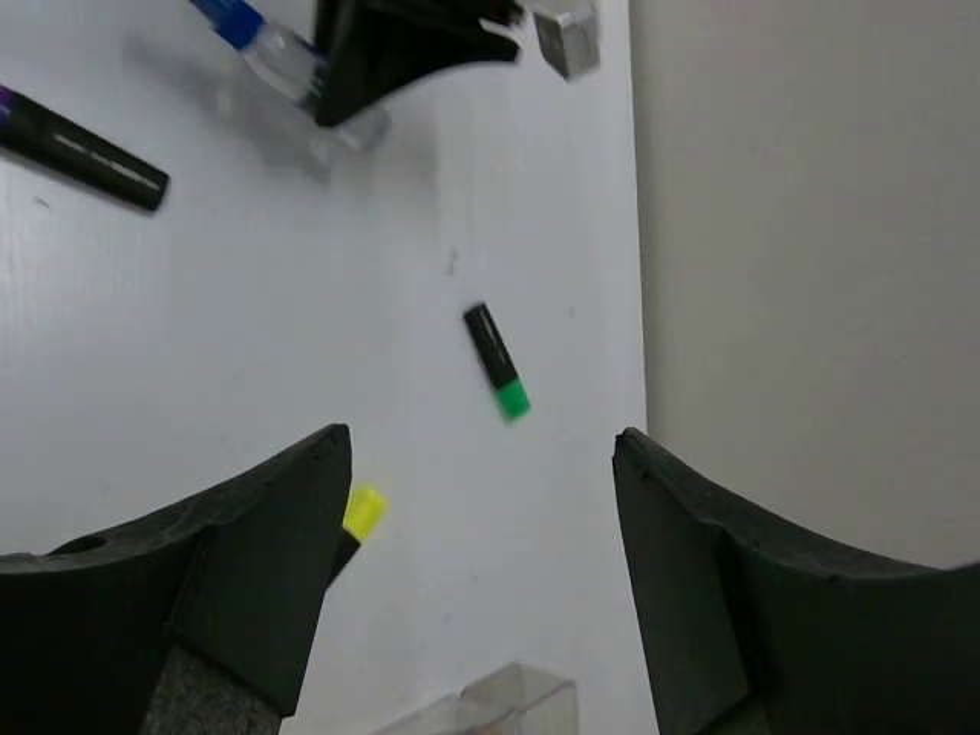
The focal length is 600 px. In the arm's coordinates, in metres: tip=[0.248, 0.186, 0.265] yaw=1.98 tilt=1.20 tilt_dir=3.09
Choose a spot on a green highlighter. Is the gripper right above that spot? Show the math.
Green highlighter: pixel (498, 366)
Where the gripper would land: (130, 433)
Error right in the picture ≈ 0.270 m
Error up in the picture ≈ 0.059 m
Picture right, in the arm's axes = (cos(yaw), sin(yaw)) = (cos(1.98), sin(1.98)) = (-0.398, 0.917)
Picture up, in the arm's axes = (-sin(yaw), cos(yaw)) = (-0.917, -0.398)
Move = error right × picture right + error up × picture up = 0.270 × (-0.398, 0.917) + 0.059 × (-0.917, -0.398) = (-0.162, 0.224) m
Target = tip + move = (0.248, 0.186) + (-0.162, 0.224) = (0.086, 0.410) m
Length of the move = √((-0.162)² + 0.224²) = 0.276 m
Lined up (within 0.02 m)? 0.276 ≥ 0.02, so no
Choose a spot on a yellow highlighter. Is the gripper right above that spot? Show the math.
Yellow highlighter: pixel (365, 506)
Where the gripper would land: (130, 433)
Error right in the picture ≈ 0.141 m
Error up in the picture ≈ -0.047 m
Picture right, in the arm's axes = (cos(yaw), sin(yaw)) = (cos(1.98), sin(1.98)) = (-0.398, 0.917)
Picture up, in the arm's axes = (-sin(yaw), cos(yaw)) = (-0.917, -0.398)
Move = error right × picture right + error up × picture up = 0.141 × (-0.398, 0.917) + (-0.047) × (-0.917, -0.398) = (-0.013, 0.148) m
Target = tip + move = (0.248, 0.186) + (-0.013, 0.148) = (0.235, 0.334) m
Length of the move = √((-0.013)² + 0.148²) = 0.149 m
Lined up (within 0.02 m)? 0.149 ≥ 0.02, so no
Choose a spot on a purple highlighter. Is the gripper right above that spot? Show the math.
Purple highlighter: pixel (35, 133)
Where the gripper would land: (130, 433)
Error right in the picture ≈ -0.055 m
Error up in the picture ≈ 0.140 m
Picture right, in the arm's axes = (cos(yaw), sin(yaw)) = (cos(1.98), sin(1.98)) = (-0.398, 0.917)
Picture up, in the arm's axes = (-sin(yaw), cos(yaw)) = (-0.917, -0.398)
Move = error right × picture right + error up × picture up = -0.055 × (-0.398, 0.917) + 0.140 × (-0.917, -0.398) = (-0.106, -0.106) m
Target = tip + move = (0.248, 0.186) + (-0.106, -0.106) = (0.142, 0.080) m
Length of the move = √((-0.106)² + (-0.106)²) = 0.150 m
Lined up (within 0.02 m)? 0.150 ≥ 0.02, so no
